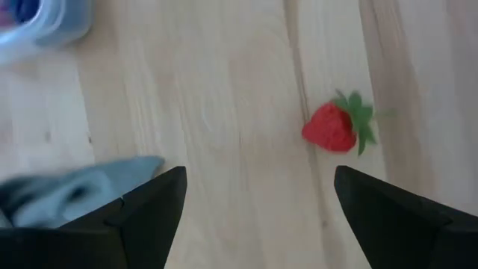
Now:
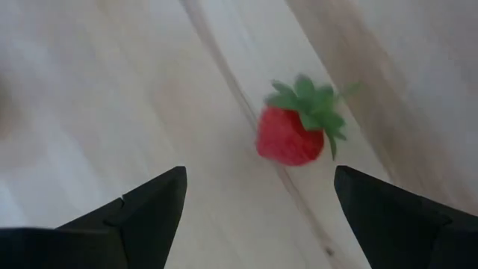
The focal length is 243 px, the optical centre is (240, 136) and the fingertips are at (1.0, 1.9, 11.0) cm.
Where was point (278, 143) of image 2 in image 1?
[327, 132]
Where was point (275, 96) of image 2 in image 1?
[336, 97]
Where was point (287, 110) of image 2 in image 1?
[342, 112]
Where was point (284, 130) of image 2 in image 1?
[335, 124]
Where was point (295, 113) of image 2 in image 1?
[346, 114]
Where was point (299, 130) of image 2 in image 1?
[346, 127]
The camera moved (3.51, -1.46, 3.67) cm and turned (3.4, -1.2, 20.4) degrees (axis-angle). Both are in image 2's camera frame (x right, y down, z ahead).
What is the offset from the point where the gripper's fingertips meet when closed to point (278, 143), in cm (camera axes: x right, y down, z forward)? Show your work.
Match in image 1: (327, 132)
Lens distortion: small
Corrected for the turn = (327, 132) rotated by (-3.4, 1.2, -20.4) degrees = (328, 115)
Parallax in x = 328 − 278 = 50 px
Pixels from centre = 328 − 240 = 88 px
Depth = (focal length × move right − pixels from centre × move ahead) ÷ parallax = (243 × 3.51 − 88 × 3.67) ÷ 50 = (852.93 − 322.96) ÷ 50 = 529.97 ÷ 50 = 10.6 cm
Right of the camera = (x − centre x) × depth ÷ focal length = (278 − 240) × 10.6 ÷ 243 = 1.7 cm
Down from the camera = (y − centre y) × depth ÷ focal length = (143 − 136) × 10.6 ÷ 243 = 0.3 cm
From the fingertips = (right, down, depth) − fingertips = (1.7, 0.3, 10.6) − (1.0, 1.9, 11.0) = (0.7, -1.6, -0.4) cm
Between the fingers? maybe
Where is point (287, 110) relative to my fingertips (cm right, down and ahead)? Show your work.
Match in image 1: (342, 112)
Lens distortion: small
Corrected for the turn = (342, 112) rotated by (-3.4, 1.2, -20.4) degrees = (335, 91)
Parallax in x = 335 − 287 = 48 px
Pixels from centre = 335 − 240 = 95 px
Depth = (focal length × move right − pixels from centre × move ahead) ÷ parallax = (243 × 3.51 − 95 × 3.67) ÷ 48 = (852.93 − 348.65) ÷ 48 = 504.28 ÷ 48 = 10.5 cm
Right of the camera = (x − centre x) × depth ÷ focal length = (287 − 240) × 10.5 ÷ 243 = 2.0 cm
Down from the camera = (y − centre y) × depth ÷ focal length = (110 − 136) × 10.5 ÷ 243 = -1.1 cm
From the fingertips = (right, down, depth) − fingertips = (2.0, -1.1, 10.5) − (1.0, 1.9, 11.0) = (1.0, -3.0, -0.5) cm
Between the fingers? no
